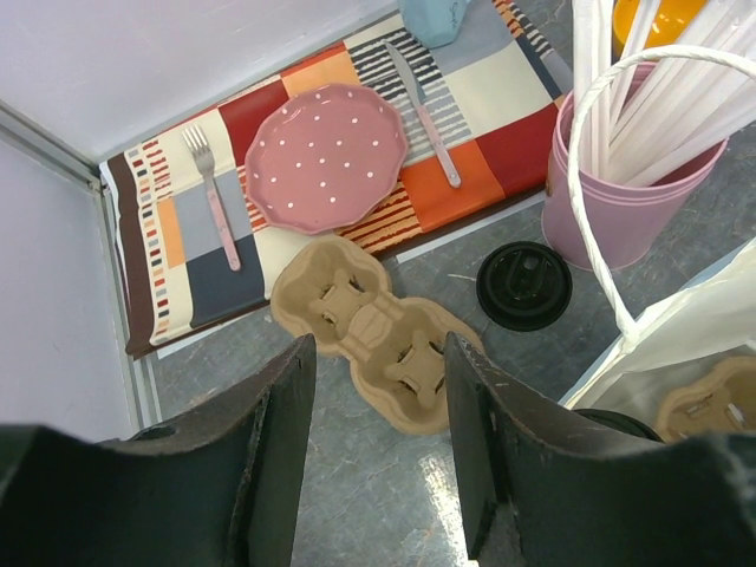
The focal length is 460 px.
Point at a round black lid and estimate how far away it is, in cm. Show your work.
Pixel: (523, 278)
Endpoints: (476, 287), (571, 287)
Size in pixels = 571 - 476 = 95 px
Real size ≈ 8.7 cm
Depth = focal length * real size / size in pixels = 460 * 8.7 / 95 = 42.1 cm
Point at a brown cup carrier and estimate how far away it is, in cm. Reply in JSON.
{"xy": [332, 294], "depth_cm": 48.1}
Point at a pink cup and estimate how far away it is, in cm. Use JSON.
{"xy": [629, 217], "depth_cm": 33.2}
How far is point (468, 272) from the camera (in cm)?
46.9
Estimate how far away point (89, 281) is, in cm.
59.4
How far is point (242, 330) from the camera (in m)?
0.510
